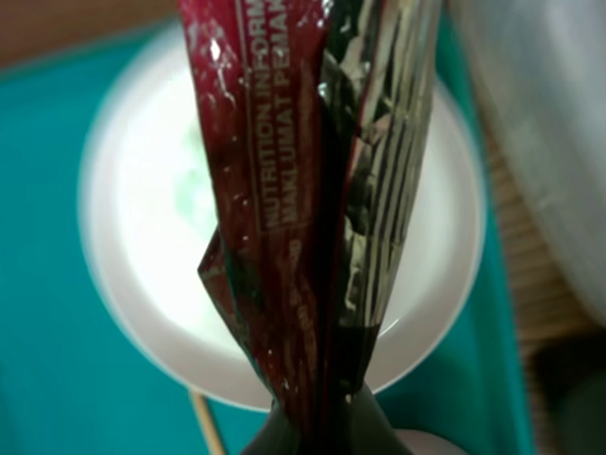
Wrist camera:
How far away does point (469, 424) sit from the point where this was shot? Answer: Estimated at 20.5cm.
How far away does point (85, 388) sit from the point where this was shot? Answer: Estimated at 24.2cm.
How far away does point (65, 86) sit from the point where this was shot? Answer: Estimated at 21.4cm.
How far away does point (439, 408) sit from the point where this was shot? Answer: Estimated at 20.7cm.
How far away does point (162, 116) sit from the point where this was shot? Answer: Estimated at 19.8cm.
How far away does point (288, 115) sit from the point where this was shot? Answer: Estimated at 5.8cm.
